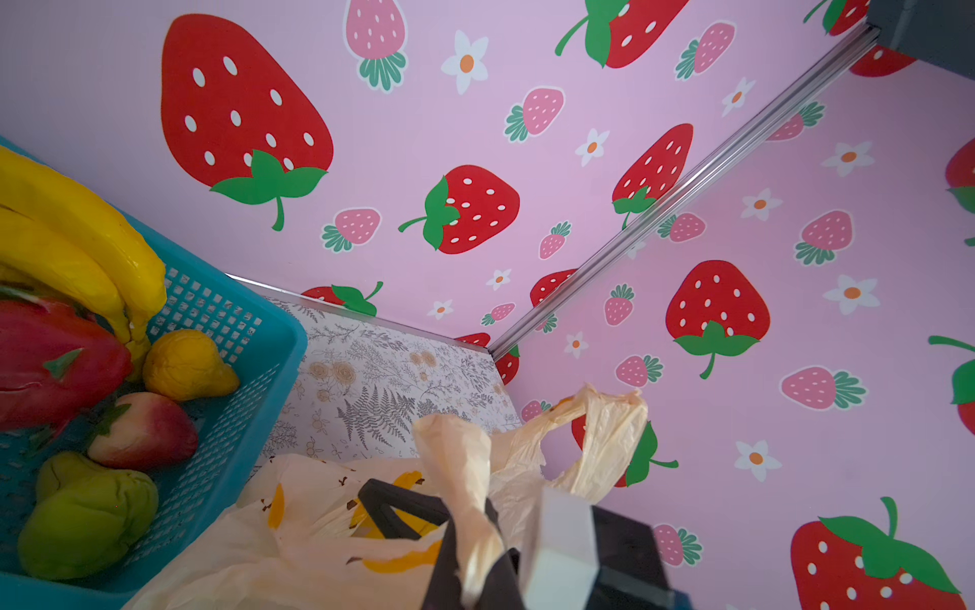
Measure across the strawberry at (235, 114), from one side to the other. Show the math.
Real size: about 16.0 cm
Edges: (189, 173), (277, 63)
Size in pixels = sqrt((277 - 189)^2 + (173 - 63)^2) = 141 px
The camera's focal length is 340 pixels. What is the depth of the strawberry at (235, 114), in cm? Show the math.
Depth = focal length * real size / size in pixels = 340 * 16.0 / 141 = 38.6 cm
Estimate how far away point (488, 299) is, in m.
0.817
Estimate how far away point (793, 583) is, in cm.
54.1
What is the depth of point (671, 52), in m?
0.522
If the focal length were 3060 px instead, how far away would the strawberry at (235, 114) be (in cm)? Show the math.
Depth = focal length * real size / size in pixels = 3060 * 16.0 / 141 = 347.2 cm
